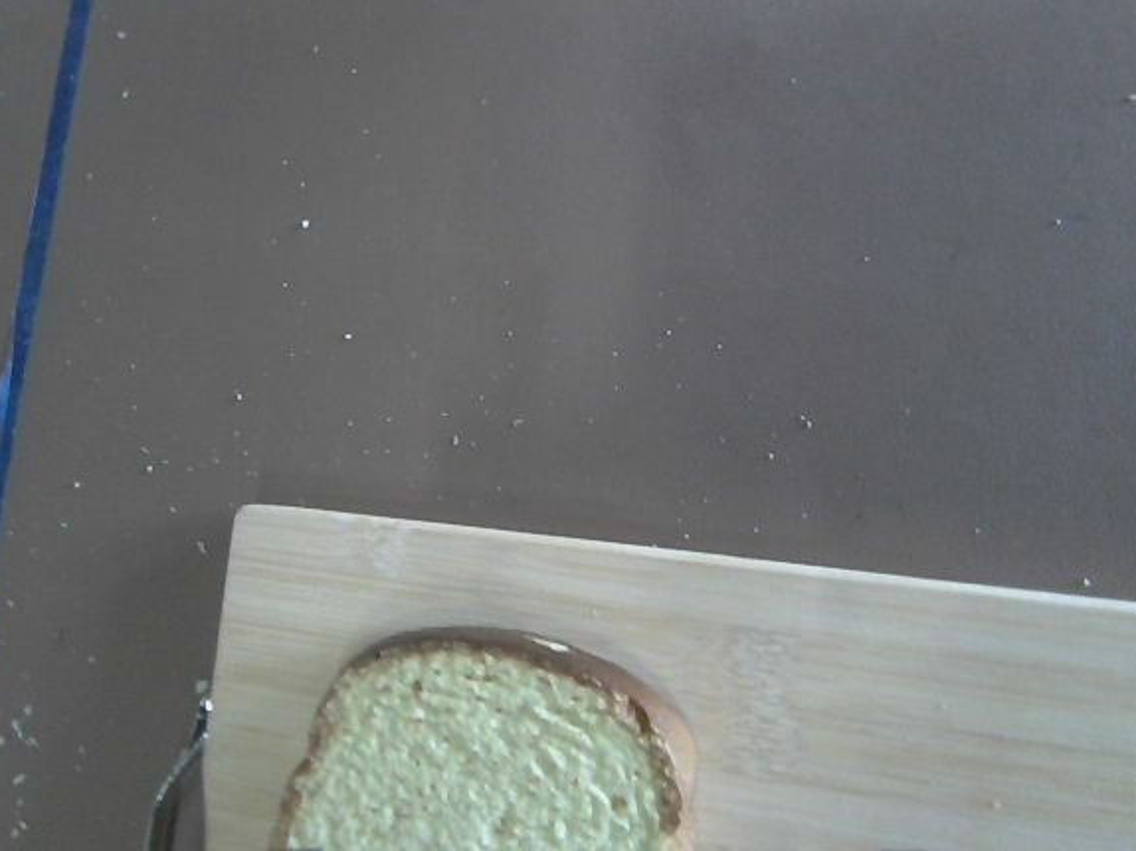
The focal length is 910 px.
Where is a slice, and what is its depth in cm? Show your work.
Location: (458, 741)
Edge pixels: (311, 740), (689, 740)
Apparent size = 689 - 311 = 378 px
True size ≈ 10.4 cm
Depth = focal length · true size / apparent size = 910 · 10.4 / 378 = 25.0 cm
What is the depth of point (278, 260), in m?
0.32
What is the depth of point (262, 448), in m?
0.31
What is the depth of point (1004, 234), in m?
0.26
